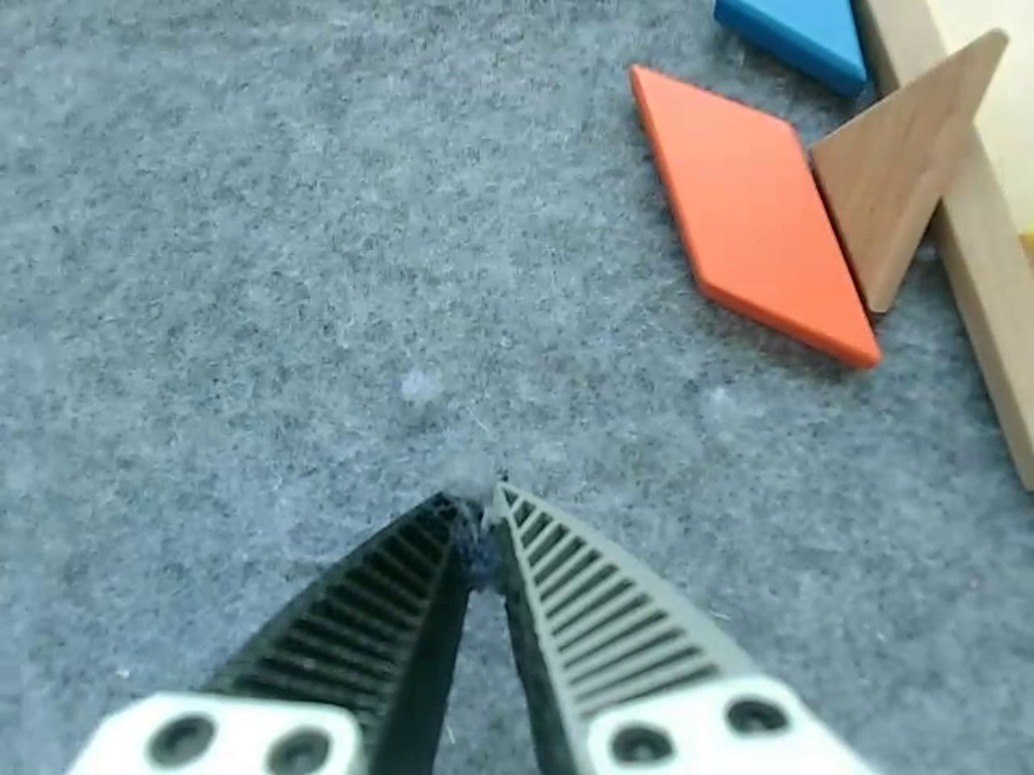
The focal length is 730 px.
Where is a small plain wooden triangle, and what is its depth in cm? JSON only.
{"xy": [884, 168], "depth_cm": 13.4}
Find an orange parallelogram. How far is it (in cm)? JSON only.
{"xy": [766, 257], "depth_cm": 13.8}
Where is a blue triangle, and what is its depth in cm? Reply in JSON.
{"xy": [813, 33], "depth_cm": 14.4}
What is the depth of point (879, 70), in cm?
14.6
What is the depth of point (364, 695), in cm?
8.4
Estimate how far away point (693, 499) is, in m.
0.141
